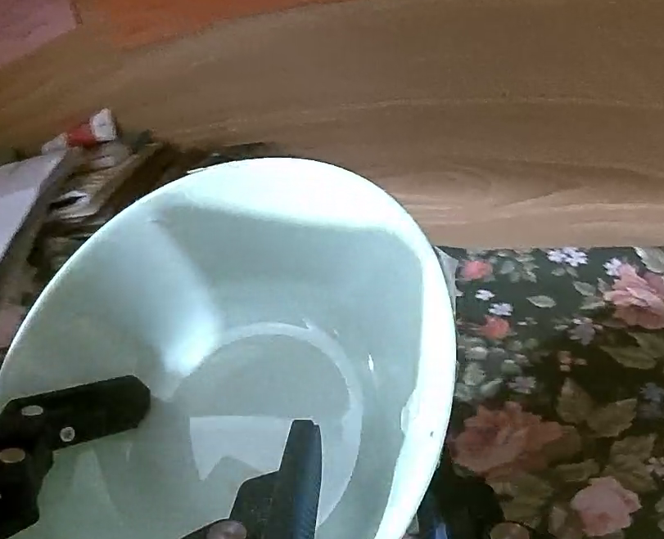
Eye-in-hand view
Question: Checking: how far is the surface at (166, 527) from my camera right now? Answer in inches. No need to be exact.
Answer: ~5 inches

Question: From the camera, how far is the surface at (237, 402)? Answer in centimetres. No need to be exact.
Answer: ~16 centimetres

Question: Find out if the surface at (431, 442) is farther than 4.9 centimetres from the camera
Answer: yes

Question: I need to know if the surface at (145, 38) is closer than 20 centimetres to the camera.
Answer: no

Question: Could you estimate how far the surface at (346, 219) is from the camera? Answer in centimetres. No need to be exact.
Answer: ~14 centimetres

